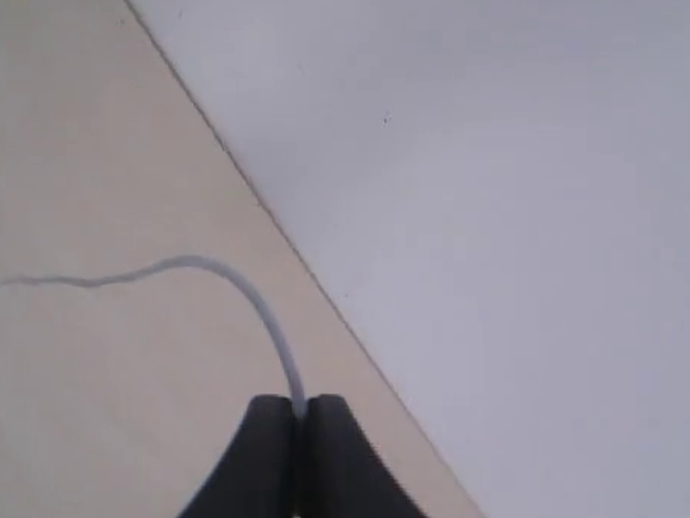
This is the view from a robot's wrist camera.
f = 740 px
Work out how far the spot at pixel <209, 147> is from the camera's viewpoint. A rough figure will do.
Maybe 0.60 m.

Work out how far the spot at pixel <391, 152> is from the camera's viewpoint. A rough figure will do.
Maybe 0.50 m.

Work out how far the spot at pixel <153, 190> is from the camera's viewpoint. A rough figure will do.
Maybe 0.56 m.

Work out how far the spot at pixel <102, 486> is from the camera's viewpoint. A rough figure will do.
Maybe 0.48 m.

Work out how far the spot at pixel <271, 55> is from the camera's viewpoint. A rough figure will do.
Maybe 0.52 m.

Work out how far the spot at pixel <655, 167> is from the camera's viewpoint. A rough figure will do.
Maybe 0.39 m.

